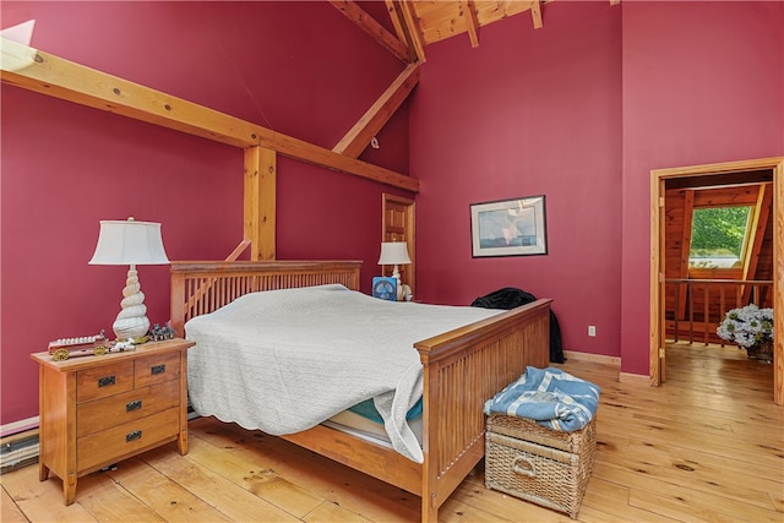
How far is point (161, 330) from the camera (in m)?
2.330
